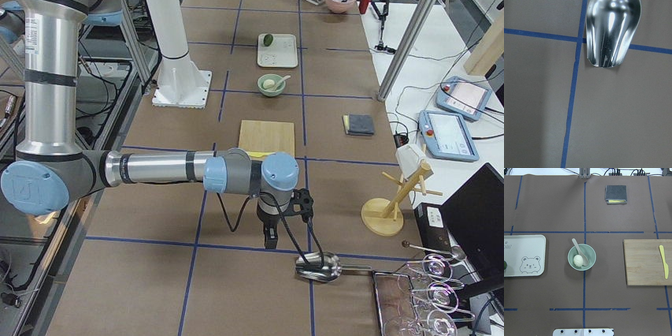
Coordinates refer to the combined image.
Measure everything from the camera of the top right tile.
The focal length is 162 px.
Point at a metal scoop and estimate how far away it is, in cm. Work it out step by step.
Location: (612, 31)
Edges: (586, 33), (633, 33)
Size in the image = 633 - 586 = 47 px
Actual size: about 8.7 cm
Depth = focal length * actual size / size in the image = 162 * 8.7 / 47 = 30.0 cm
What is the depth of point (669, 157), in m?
0.345
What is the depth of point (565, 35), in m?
0.328
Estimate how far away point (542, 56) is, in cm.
33.1
